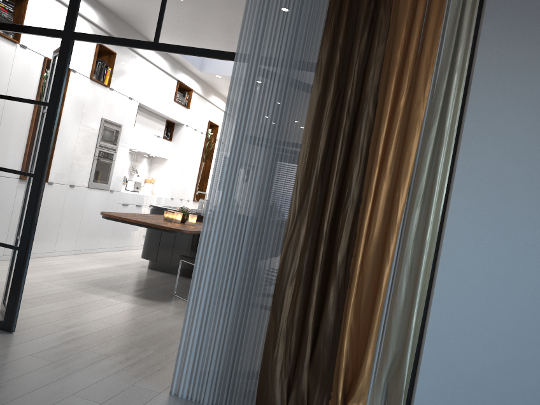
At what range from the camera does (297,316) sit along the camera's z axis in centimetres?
315

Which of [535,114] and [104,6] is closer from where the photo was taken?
[535,114]

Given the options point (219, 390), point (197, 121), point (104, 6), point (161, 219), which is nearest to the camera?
point (219, 390)

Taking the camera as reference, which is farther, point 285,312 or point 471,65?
point 471,65

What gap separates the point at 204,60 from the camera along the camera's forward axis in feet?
33.7

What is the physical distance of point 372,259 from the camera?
3.12 meters

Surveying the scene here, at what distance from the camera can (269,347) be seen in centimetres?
308

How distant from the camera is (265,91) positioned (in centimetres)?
337

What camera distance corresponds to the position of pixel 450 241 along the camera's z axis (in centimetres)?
313

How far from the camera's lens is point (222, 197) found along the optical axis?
3.39 metres

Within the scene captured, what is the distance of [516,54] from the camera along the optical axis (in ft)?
10.1

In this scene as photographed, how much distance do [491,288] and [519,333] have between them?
267 mm

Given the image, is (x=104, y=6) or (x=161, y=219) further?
(x=161, y=219)

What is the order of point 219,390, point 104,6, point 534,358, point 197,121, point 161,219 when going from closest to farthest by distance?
point 534,358 < point 219,390 < point 104,6 < point 161,219 < point 197,121

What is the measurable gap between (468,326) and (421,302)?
0.29 metres

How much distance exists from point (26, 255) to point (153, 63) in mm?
5760

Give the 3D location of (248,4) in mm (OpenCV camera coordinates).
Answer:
(-130, -1206, 3392)

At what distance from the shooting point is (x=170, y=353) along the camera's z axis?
4192 mm

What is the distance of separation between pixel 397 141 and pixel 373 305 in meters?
0.91

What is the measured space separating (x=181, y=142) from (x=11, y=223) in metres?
6.92

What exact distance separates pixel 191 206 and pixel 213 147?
1.49m

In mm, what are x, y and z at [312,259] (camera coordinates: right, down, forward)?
(239, 316, 3155)

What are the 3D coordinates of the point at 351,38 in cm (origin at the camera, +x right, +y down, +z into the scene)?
(47, -93, 319)
